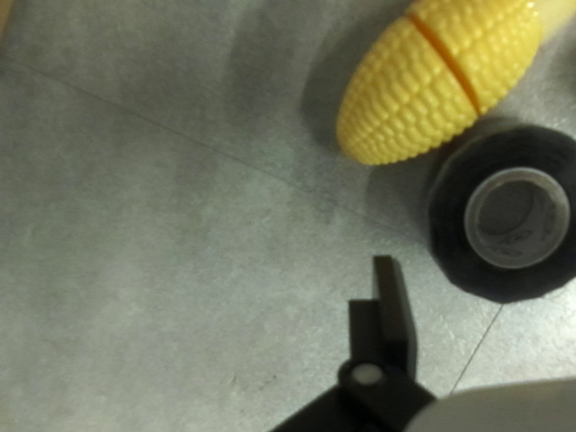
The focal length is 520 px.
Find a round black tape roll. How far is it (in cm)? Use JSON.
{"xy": [466, 243], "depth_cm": 16.3}
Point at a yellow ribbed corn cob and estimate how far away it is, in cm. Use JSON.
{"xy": [452, 77], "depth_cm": 14.2}
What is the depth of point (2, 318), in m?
0.213
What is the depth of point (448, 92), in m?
0.143
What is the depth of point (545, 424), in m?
0.075
